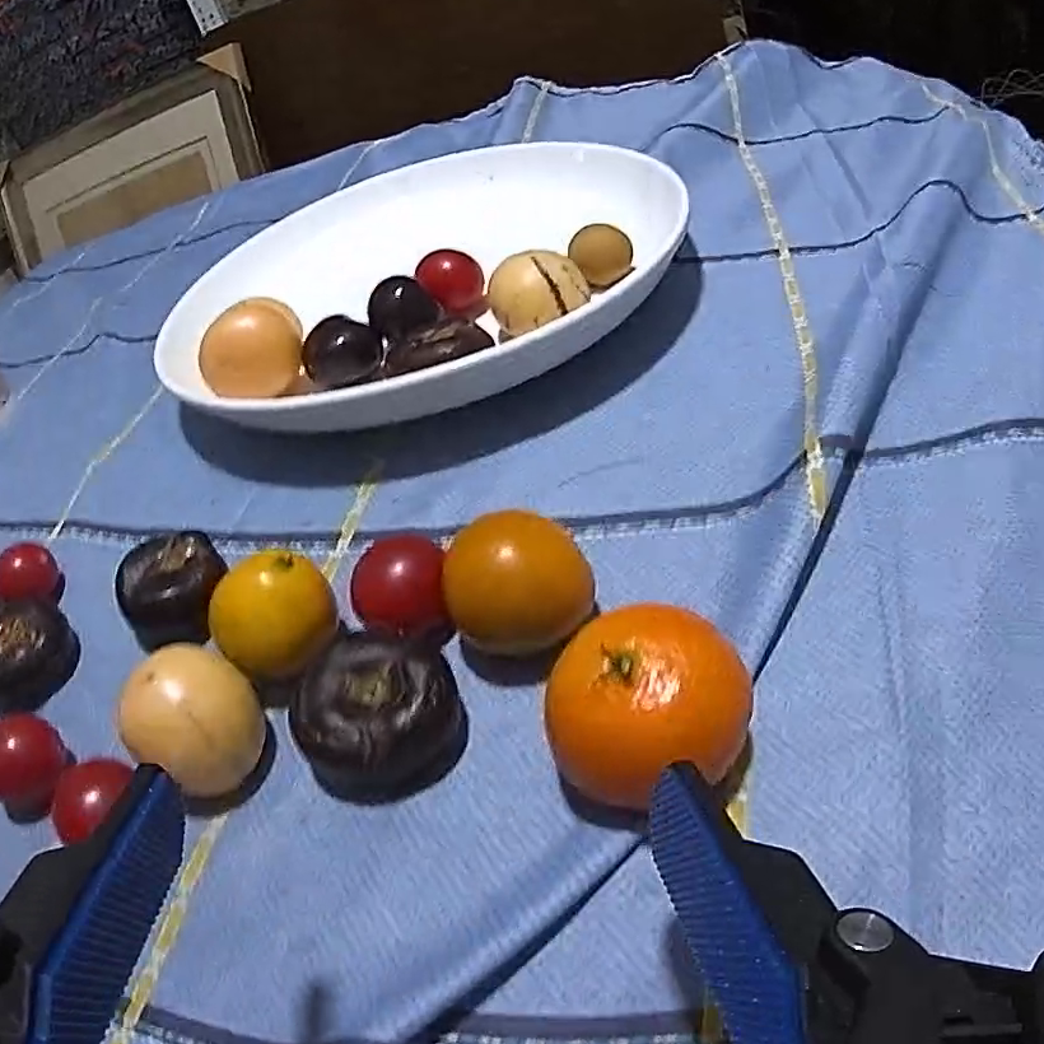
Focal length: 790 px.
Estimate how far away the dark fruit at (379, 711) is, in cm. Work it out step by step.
True size: about 4.1 cm
Edge pixels: (304, 753), (451, 672)
Size in pixels = sqrt((451 - 304)^2 + (753 - 672)^2) = 168 px
Distance = focal length * true size / size in pixels = 790 * 4.1 / 168 = 19.3 cm
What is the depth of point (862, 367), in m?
0.216
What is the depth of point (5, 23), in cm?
123.1
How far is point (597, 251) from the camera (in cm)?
29.9
